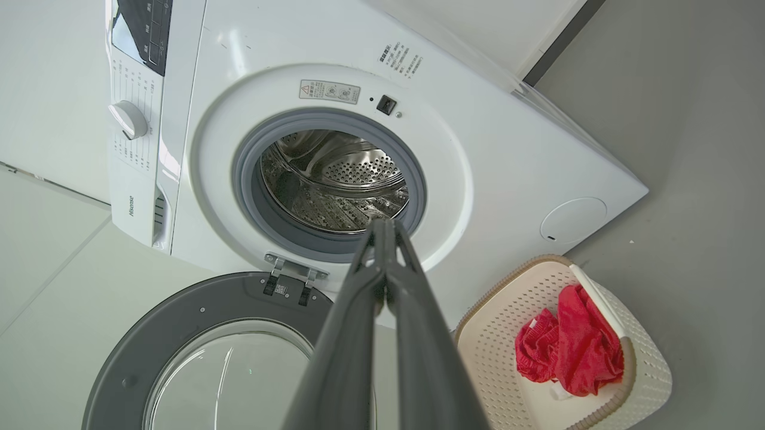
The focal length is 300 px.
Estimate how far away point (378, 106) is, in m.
0.418
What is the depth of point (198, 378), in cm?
49.6
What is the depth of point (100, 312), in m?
1.001
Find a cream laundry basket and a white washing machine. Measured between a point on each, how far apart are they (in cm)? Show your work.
Cream laundry basket: at (522, 407), depth: about 54.4 cm
White washing machine: at (309, 123), depth: about 43.7 cm
Offset across the image: about 62.2 cm
Depth offset = 54.4 - 43.7 = 10.7 cm
Distance = sqrt(offset across the image^2 + depth offset^2) = sqrt(62.2^2 + 10.7^2) = 63.1 cm
